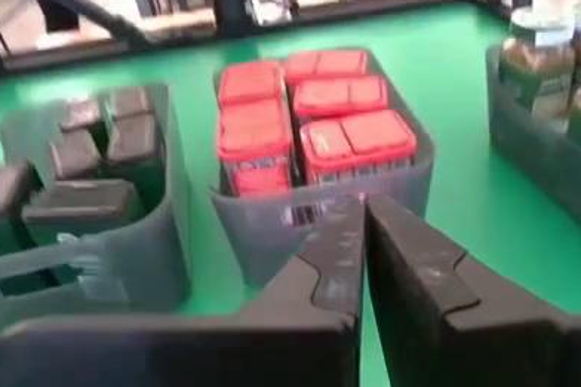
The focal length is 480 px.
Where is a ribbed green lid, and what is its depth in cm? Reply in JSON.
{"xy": [543, 27], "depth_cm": 37.2}
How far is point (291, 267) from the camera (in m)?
0.071
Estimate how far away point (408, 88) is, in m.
0.558
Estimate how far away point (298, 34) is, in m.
0.749
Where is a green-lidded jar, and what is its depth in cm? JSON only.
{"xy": [537, 57], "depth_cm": 37.7}
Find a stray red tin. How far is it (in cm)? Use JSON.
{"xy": [249, 82], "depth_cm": 40.1}
